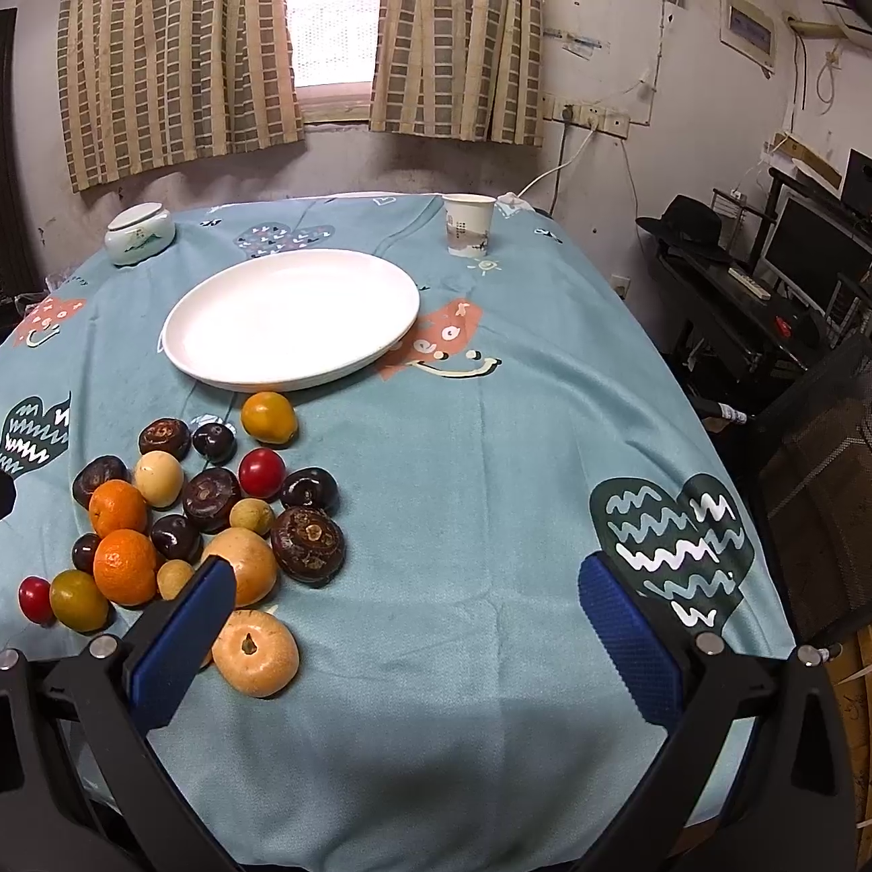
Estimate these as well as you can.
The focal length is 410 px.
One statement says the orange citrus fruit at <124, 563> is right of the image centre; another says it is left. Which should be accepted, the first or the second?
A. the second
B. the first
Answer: A. the second
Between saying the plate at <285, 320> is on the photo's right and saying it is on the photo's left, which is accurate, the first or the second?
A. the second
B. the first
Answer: A. the second
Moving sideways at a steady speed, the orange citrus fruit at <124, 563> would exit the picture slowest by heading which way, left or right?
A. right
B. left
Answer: A. right
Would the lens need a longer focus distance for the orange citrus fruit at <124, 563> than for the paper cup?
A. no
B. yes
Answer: A. no
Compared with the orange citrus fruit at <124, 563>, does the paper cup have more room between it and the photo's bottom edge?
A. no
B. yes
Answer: B. yes
